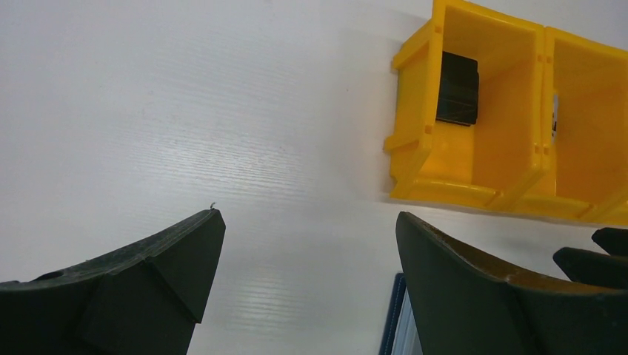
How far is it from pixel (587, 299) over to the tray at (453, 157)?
33.7 cm
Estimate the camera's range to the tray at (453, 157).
35.6 cm
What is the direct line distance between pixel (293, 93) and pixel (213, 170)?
10.8 cm
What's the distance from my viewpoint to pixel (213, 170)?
29.2 cm
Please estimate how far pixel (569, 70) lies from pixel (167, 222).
44.2 cm
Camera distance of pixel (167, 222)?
27.9 cm
